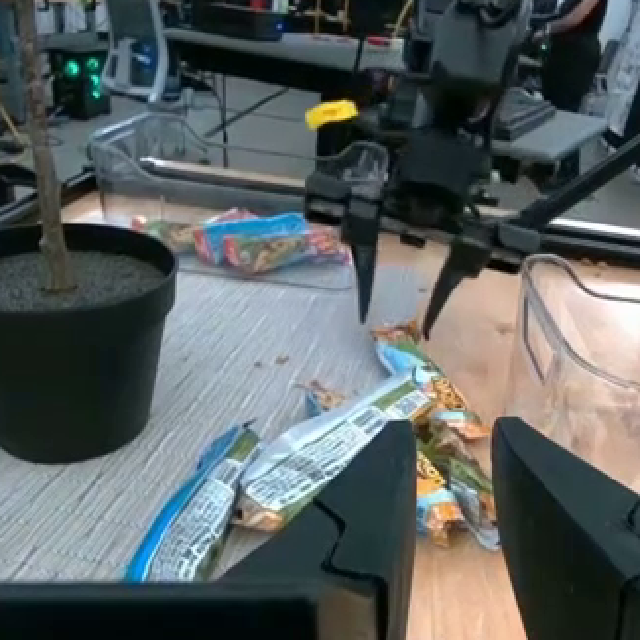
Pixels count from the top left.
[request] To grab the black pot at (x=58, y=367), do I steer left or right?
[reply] left
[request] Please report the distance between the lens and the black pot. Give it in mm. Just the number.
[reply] 298
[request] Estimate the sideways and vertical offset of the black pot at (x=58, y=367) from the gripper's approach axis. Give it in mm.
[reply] left: 167, down: 64
